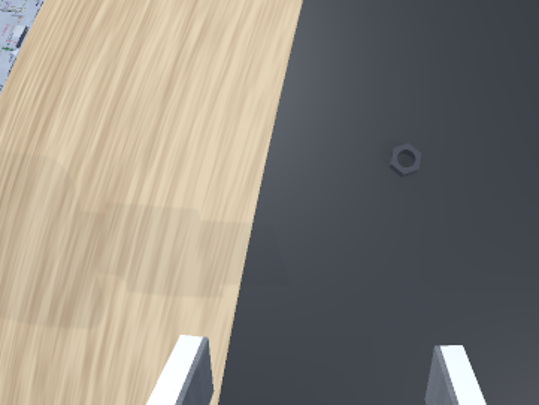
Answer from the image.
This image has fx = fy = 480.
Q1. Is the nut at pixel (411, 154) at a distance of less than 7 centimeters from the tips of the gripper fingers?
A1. No

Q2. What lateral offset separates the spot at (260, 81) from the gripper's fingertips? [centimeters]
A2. For the spot at (260, 81): 3.2 centimeters left.

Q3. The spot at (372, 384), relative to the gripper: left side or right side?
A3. Right, that's it.

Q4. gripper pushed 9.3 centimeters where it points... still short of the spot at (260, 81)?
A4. Yes

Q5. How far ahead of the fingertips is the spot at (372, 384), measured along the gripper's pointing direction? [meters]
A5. The spot at (372, 384): 0.054 meters.

